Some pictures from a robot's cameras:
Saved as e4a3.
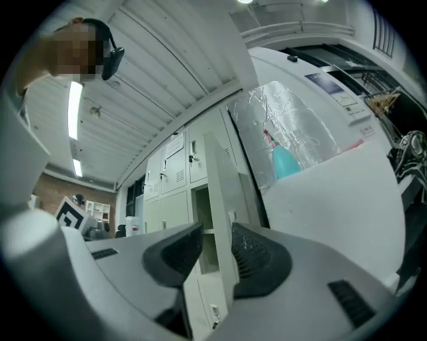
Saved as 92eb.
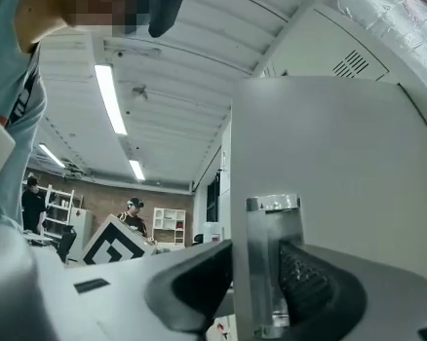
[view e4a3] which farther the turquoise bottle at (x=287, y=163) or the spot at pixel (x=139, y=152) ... spot at pixel (x=139, y=152)
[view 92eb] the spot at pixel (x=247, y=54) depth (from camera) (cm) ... 131.4
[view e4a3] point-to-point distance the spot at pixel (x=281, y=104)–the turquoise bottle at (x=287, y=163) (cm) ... 41.7
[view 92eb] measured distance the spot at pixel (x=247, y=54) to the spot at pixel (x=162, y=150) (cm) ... 254.6
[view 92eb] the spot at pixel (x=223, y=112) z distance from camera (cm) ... 215.6
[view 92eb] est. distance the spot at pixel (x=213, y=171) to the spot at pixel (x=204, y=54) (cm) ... 245.5
